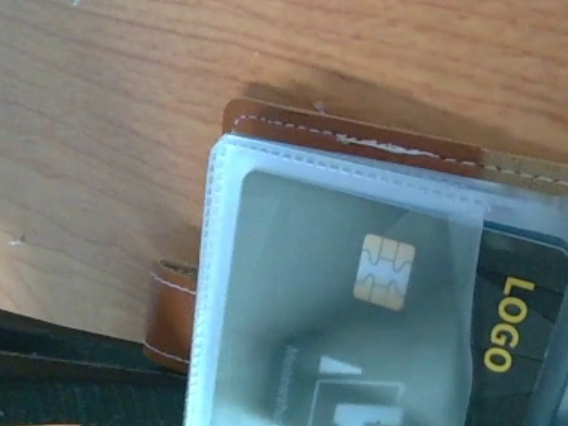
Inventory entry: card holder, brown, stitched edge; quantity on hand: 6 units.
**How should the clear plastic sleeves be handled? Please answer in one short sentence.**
Turn them gently by the edge so that the plastic does not tear or crease.

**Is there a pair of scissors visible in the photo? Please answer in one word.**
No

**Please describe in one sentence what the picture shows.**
A brown stitched card holder with clear plastic sleeves containing cards lies open on a wood-grain surface.

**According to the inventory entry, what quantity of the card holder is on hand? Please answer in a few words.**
6 units

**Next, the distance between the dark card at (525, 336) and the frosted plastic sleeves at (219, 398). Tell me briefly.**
Around 6.0 centimetres, point to point.

